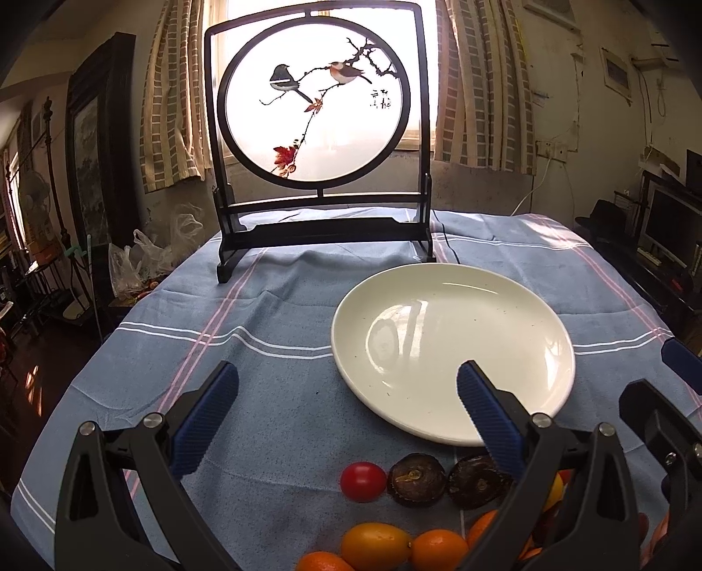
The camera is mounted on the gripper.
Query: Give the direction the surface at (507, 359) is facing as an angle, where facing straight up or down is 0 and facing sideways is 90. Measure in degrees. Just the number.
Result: 2
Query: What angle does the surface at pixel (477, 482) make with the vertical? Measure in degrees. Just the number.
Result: 67
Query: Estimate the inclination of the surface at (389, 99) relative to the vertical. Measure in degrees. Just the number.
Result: 3
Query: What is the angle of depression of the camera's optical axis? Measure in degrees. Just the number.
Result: 33
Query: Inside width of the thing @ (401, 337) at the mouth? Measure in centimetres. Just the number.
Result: 25
